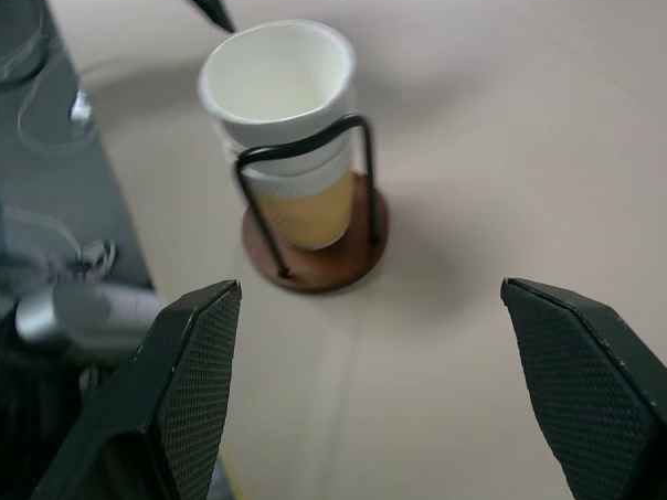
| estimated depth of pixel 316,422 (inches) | 9.8 |
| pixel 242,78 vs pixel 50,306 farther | pixel 50,306 |
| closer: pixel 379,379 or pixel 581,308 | pixel 581,308 |
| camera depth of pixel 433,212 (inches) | 12.1 |
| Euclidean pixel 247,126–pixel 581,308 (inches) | 6.0 |
